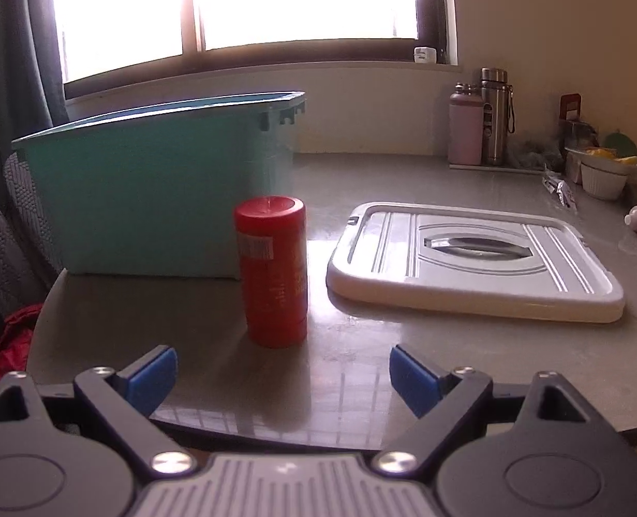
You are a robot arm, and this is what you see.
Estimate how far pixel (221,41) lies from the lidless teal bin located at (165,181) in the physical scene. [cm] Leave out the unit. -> 89.7
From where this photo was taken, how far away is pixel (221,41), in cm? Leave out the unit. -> 98.7
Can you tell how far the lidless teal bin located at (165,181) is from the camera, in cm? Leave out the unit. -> 31.6
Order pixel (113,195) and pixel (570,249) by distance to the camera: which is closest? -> pixel (113,195)
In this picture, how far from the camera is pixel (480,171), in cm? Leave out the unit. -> 76.6
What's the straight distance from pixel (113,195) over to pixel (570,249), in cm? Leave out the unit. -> 50.1
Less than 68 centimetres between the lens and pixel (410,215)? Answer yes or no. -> yes
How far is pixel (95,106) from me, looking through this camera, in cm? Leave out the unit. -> 93.7
